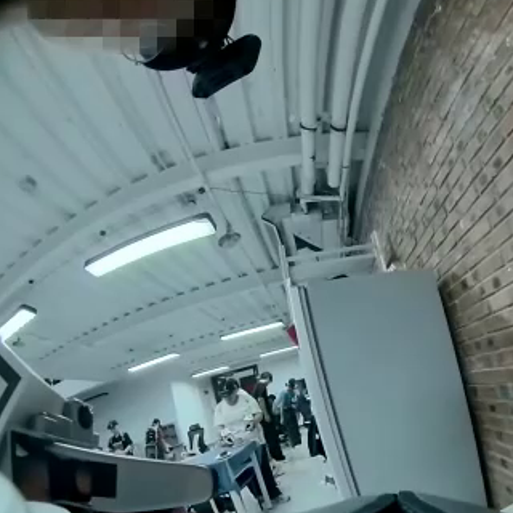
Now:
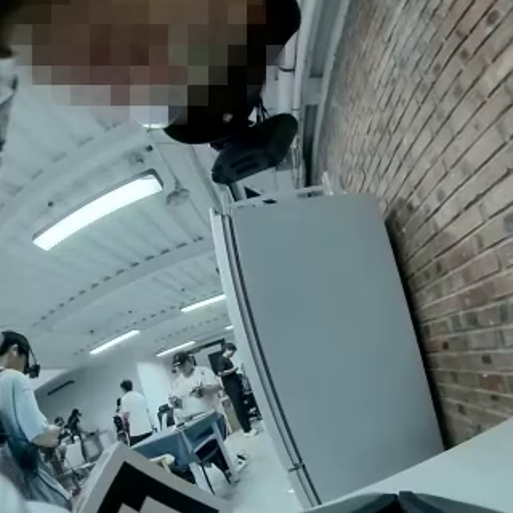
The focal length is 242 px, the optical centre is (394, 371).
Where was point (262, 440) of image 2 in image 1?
[293, 466]
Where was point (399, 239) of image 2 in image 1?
[451, 308]
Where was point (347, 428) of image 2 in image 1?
[404, 480]
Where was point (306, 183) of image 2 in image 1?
[351, 233]
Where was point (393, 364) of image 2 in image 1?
[446, 424]
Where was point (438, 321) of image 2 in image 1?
[486, 386]
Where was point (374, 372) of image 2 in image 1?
[430, 431]
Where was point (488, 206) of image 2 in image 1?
out of view
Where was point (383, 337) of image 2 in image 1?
[439, 400]
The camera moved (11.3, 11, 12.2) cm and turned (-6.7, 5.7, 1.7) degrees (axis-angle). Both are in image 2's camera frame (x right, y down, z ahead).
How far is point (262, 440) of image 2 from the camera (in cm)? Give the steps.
Match in image 1: (293, 466)
Lens distortion: too large to triangulate
Depth by eye ≈ 326.7 cm
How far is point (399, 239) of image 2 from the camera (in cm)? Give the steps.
Match in image 1: (451, 308)
Lens distortion: too large to triangulate
Depth by eye ≈ 84.1 cm
